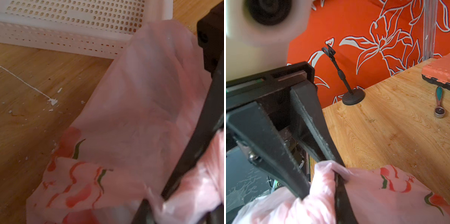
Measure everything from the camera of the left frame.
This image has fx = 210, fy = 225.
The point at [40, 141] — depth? 14.5 inches
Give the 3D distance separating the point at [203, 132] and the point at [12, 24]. 13.5 inches
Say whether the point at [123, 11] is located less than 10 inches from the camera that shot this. Nope
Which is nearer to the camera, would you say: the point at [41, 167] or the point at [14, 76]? The point at [41, 167]
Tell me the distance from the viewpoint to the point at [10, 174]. 13.8 inches
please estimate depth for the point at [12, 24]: 13.9 inches
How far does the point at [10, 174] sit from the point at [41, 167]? 1.4 inches
